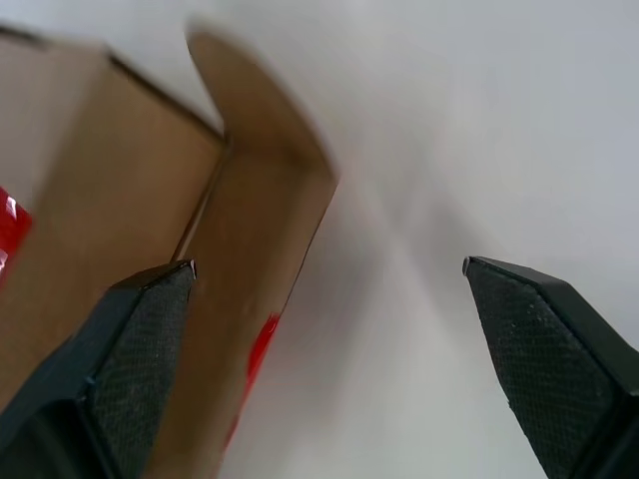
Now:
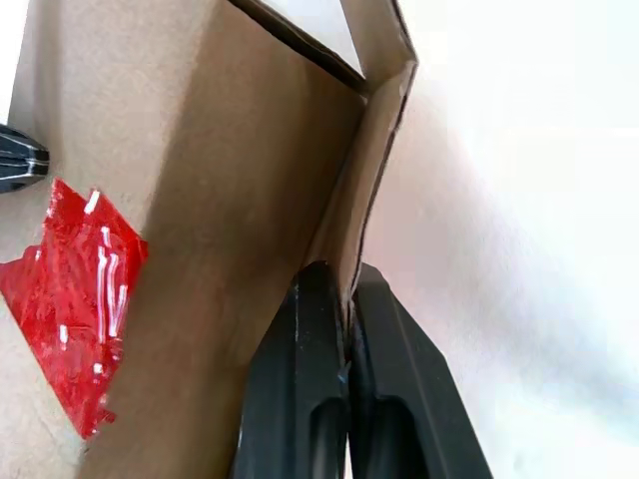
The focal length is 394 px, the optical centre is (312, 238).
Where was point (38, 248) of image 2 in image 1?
out of view
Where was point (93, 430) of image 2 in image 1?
out of view
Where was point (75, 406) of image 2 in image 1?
out of view
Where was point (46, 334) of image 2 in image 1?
out of view
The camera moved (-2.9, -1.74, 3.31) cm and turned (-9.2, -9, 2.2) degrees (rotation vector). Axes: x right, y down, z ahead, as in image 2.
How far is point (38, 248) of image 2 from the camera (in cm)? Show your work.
Match in image 1: out of view, so can't triangulate
Depth ≈ 8.9 cm
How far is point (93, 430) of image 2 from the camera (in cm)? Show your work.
Match in image 1: out of view, so can't triangulate
Depth ≈ 7.8 cm
